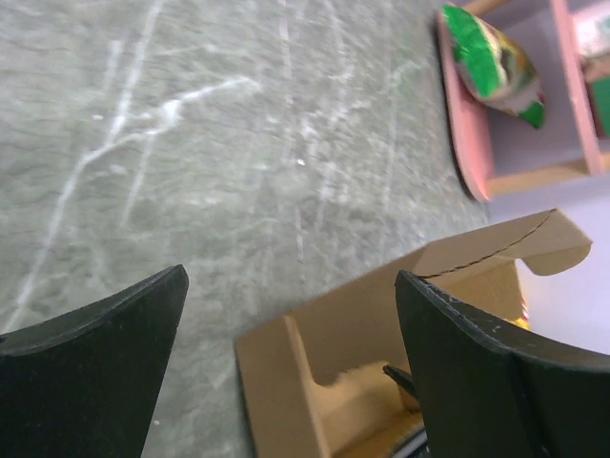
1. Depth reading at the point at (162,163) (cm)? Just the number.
22.3
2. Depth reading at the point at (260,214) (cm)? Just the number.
27.7
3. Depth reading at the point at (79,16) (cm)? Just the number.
19.9
